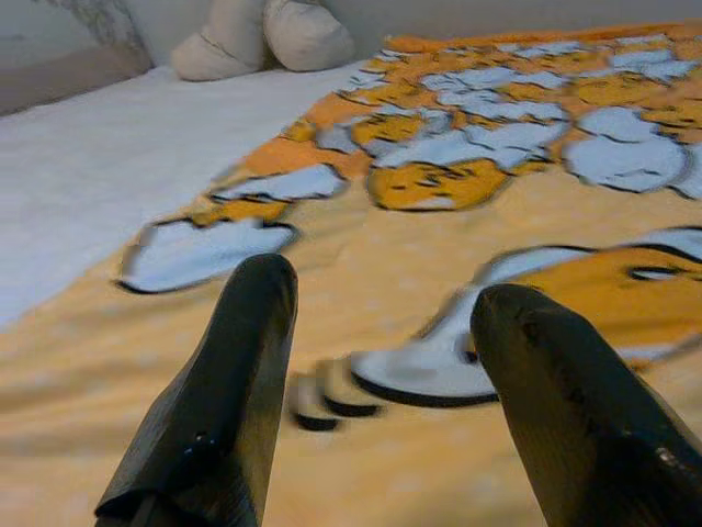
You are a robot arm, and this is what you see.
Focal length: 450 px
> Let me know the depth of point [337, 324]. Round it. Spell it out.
twenty-five centimetres
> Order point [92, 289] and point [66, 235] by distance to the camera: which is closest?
point [92, 289]
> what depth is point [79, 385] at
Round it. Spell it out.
twenty-four centimetres
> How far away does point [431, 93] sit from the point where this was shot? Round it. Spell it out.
seventy-one centimetres
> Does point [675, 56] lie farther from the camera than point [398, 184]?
yes
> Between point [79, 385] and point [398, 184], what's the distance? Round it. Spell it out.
thirty centimetres
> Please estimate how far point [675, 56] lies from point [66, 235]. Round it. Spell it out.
ninety-three centimetres
